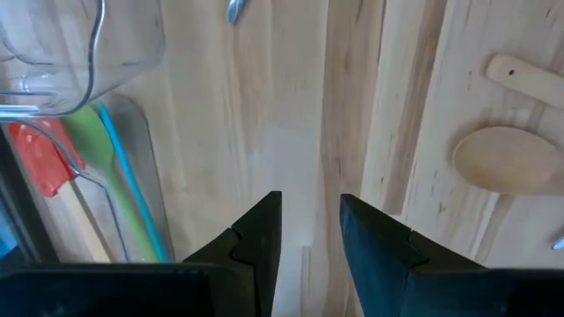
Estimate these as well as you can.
[INFO] Euclidean distance to the green spatula handle @ [126, 207] from fingertips: 10.9 inches
[INFO] fingers to the pale wooden utensil @ [508, 162] forward along the approach axis: 5.6 inches
[INFO] fingertip-to-pale wooden utensil @ [508, 162] lateral offset: 7.5 inches to the right
